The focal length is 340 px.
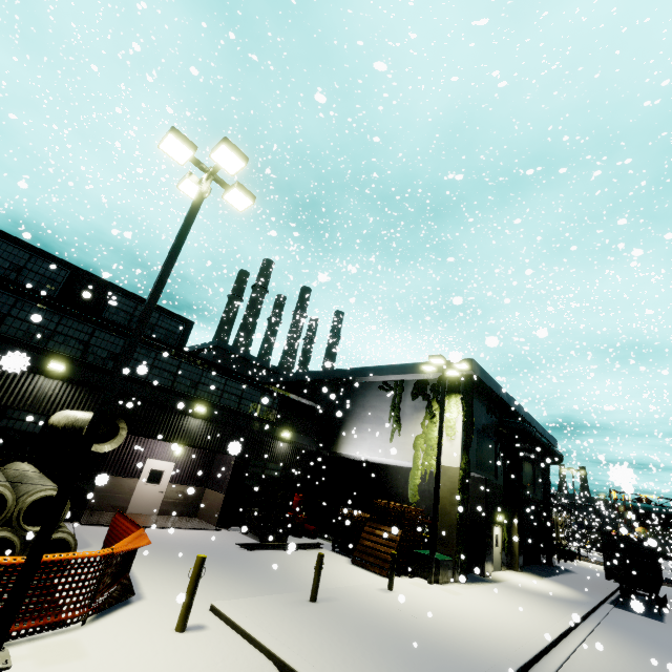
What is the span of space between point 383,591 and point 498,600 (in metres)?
5.70

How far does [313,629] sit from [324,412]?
55.5ft

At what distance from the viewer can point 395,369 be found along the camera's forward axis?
21516 mm

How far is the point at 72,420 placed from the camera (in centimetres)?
1052

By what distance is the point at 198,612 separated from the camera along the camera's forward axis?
25.5 ft

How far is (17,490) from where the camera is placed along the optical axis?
8.70 meters

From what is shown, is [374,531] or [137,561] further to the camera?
[374,531]

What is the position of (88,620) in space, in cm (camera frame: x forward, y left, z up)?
(655, 482, -553)

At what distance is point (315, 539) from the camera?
1950 cm

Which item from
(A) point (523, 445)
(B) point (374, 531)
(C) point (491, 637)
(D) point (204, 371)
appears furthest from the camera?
(A) point (523, 445)

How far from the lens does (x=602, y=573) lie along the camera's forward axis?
30281mm

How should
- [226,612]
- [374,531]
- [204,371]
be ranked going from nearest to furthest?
[226,612], [374,531], [204,371]

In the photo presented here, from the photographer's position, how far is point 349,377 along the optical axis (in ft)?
78.1

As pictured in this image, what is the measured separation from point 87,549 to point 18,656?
6.09 meters

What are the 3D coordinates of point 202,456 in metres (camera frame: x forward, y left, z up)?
(18.92, 7.54, -6.77)

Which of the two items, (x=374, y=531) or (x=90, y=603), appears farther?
(x=374, y=531)

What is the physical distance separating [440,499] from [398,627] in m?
8.89

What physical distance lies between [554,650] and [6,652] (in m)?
13.4

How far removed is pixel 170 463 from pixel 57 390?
22.5 feet

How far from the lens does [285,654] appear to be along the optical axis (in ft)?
20.9

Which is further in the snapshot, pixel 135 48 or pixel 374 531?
pixel 374 531

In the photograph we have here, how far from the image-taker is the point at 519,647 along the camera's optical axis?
9.22 m

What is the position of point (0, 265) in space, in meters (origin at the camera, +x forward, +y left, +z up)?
(14.59, 14.56, 3.08)
